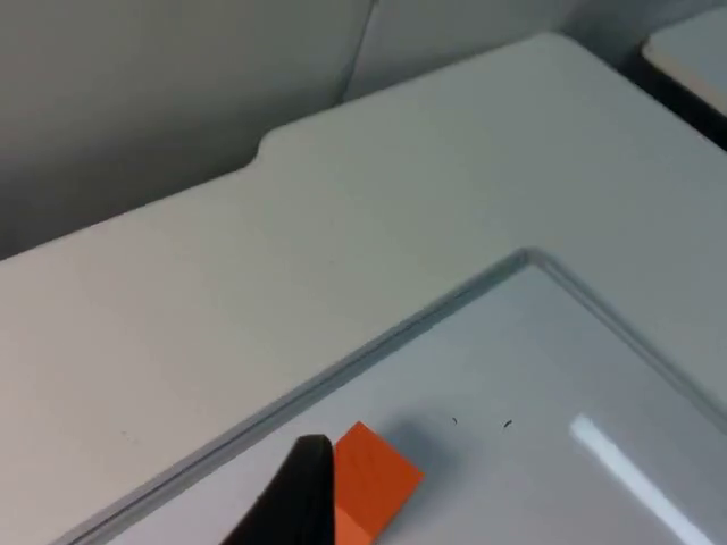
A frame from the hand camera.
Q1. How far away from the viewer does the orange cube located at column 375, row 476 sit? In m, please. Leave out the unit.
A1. 0.387

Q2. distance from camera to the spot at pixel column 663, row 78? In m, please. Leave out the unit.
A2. 1.063

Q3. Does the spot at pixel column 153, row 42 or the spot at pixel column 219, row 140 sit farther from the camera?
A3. spot at pixel column 219, row 140

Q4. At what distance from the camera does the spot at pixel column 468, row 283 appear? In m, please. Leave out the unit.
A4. 0.585

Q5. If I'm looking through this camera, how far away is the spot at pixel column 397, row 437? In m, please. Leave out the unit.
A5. 0.468

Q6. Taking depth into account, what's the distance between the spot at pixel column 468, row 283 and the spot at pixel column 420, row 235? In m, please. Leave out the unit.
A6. 0.065

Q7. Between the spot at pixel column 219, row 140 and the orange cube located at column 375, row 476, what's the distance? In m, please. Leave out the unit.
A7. 0.380

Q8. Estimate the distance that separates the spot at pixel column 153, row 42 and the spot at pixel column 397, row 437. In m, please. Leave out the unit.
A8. 0.335

